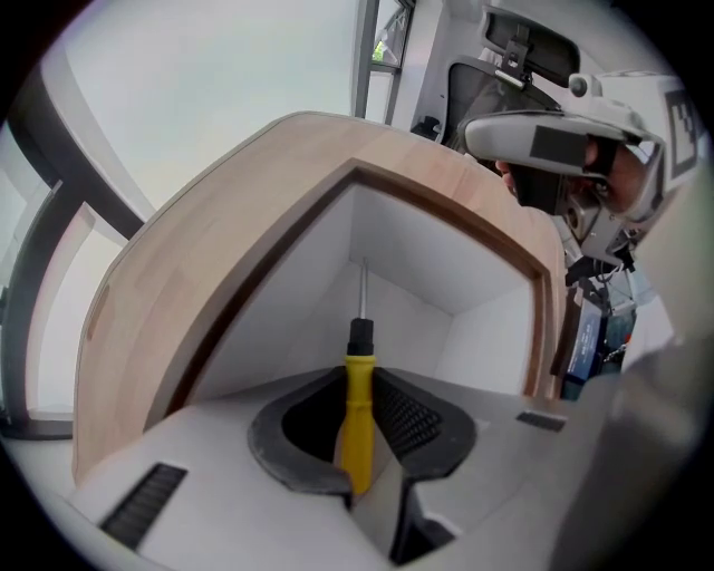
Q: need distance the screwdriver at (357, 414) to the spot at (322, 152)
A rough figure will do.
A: 14 in
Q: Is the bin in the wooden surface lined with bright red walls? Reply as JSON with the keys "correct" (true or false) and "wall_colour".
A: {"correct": false, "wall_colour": "white"}
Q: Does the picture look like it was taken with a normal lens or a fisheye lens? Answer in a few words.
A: A fisheye lens
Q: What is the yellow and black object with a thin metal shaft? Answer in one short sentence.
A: It is a screwdriver.
